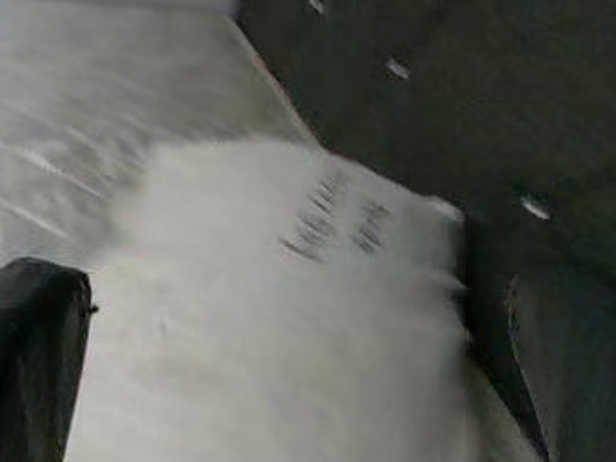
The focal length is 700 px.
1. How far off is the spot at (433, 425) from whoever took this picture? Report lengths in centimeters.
About 41.7 cm.
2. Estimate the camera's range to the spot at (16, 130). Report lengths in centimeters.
84.4 cm from the camera.
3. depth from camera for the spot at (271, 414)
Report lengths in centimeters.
Around 36.9 cm.
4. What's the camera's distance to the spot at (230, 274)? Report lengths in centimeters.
Close to 45.6 cm.
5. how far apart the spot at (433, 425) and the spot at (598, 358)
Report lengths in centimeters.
roughly 35.0 cm
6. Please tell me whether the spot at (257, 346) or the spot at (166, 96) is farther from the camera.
I'd go with the spot at (166, 96).
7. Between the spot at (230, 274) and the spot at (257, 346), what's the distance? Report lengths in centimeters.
Around 6.8 cm, point to point.
